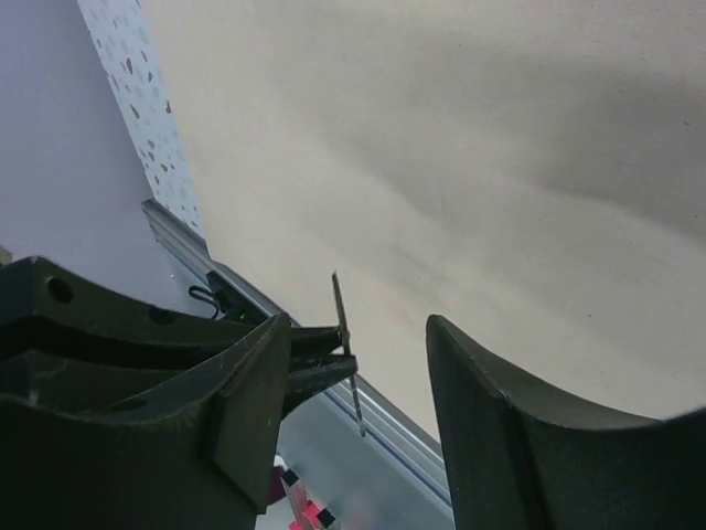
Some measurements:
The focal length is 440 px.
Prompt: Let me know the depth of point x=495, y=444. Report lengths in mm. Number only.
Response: 74

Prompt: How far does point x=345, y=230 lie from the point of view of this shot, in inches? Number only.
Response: 12.0

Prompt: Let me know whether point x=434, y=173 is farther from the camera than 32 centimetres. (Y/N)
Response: N.

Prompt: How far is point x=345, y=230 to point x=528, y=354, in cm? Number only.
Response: 14.4

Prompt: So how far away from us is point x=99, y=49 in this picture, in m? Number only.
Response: 0.479

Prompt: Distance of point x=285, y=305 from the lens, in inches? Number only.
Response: 18.0

